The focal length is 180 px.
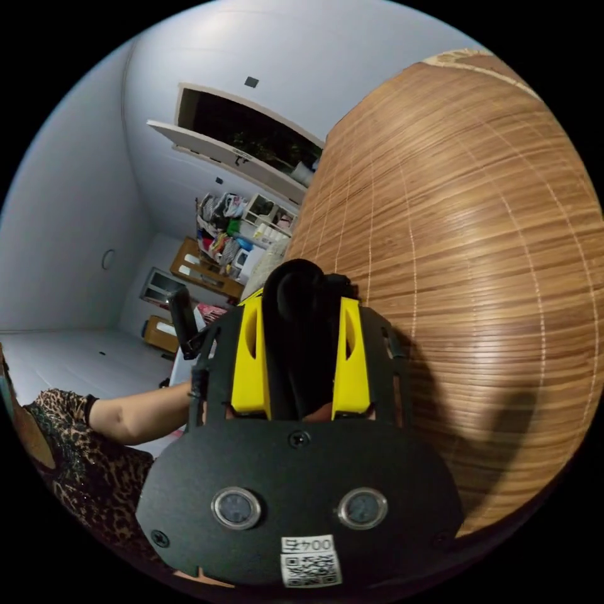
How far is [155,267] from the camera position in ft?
13.209

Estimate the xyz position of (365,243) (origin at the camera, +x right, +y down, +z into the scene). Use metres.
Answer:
(0.109, -0.110, 0.286)

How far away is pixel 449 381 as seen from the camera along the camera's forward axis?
11.9 centimetres

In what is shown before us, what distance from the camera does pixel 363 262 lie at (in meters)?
0.277

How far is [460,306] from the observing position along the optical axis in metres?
0.132

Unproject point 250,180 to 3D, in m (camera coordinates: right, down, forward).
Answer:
(-0.861, -2.011, 2.345)

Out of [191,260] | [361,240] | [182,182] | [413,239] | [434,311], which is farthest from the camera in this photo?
[191,260]

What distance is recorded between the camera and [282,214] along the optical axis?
2790mm

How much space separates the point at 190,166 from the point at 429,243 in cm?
369.0

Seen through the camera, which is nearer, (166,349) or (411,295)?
(411,295)

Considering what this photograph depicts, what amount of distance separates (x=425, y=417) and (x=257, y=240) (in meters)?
3.112

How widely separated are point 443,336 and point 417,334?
0.097 feet

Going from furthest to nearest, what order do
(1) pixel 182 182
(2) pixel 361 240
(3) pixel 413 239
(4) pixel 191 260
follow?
1. (4) pixel 191 260
2. (1) pixel 182 182
3. (2) pixel 361 240
4. (3) pixel 413 239

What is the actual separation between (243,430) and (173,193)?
452.5 cm

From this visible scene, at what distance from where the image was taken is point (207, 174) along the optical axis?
7.443 ft

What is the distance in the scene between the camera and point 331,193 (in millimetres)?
485

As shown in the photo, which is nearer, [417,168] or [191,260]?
[417,168]

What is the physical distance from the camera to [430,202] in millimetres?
188

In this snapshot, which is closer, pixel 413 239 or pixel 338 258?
pixel 413 239

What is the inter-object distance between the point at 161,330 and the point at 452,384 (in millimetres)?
5068

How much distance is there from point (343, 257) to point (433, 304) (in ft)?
0.656

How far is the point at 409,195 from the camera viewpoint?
0.225m

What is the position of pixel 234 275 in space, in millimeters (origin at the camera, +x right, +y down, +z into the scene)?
(-1279, -562, 3074)
